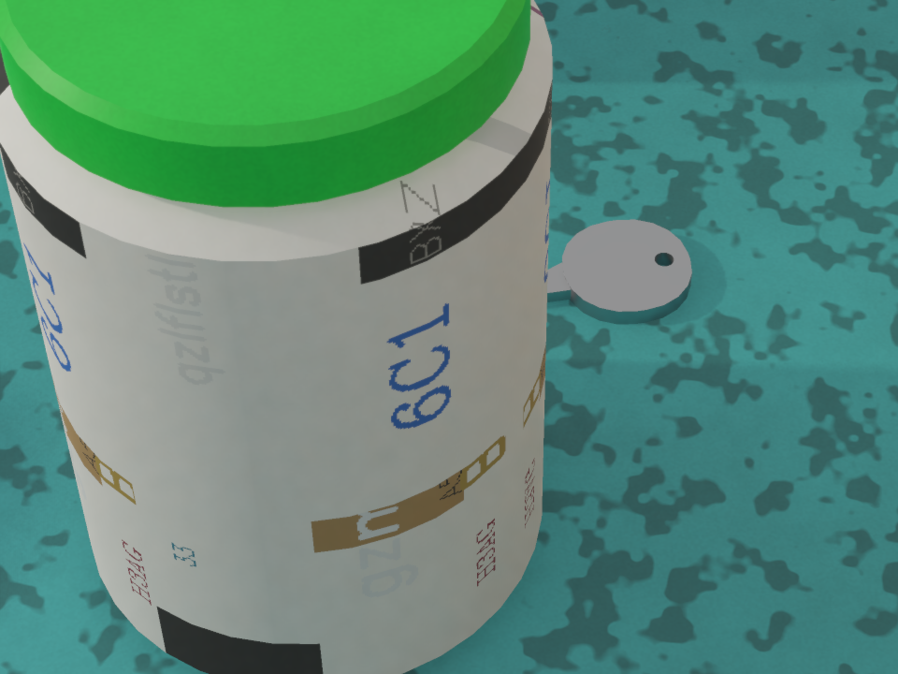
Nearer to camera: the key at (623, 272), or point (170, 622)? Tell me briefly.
Point (170, 622) is closest.
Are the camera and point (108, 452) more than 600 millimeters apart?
No
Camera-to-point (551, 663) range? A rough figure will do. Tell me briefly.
Roughly 379 millimeters.
